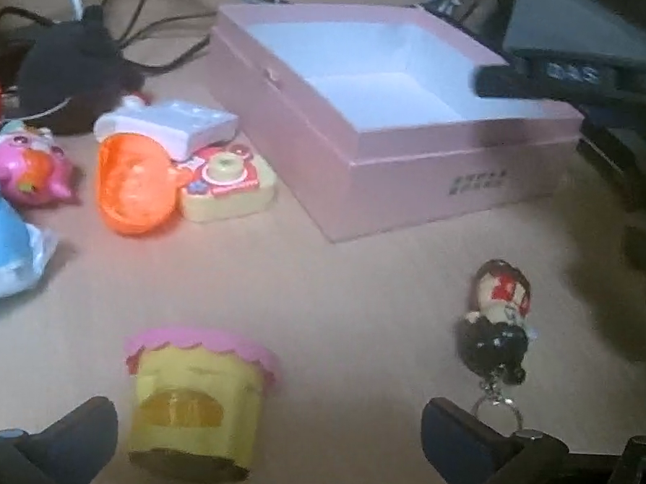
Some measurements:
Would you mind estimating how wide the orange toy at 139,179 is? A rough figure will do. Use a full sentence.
The real-world width of the orange toy at 139,179 is close to 4cm.
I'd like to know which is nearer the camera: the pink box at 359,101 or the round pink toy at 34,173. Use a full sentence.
Between the pink box at 359,101 and the round pink toy at 34,173, the one more in the foreground is the round pink toy.
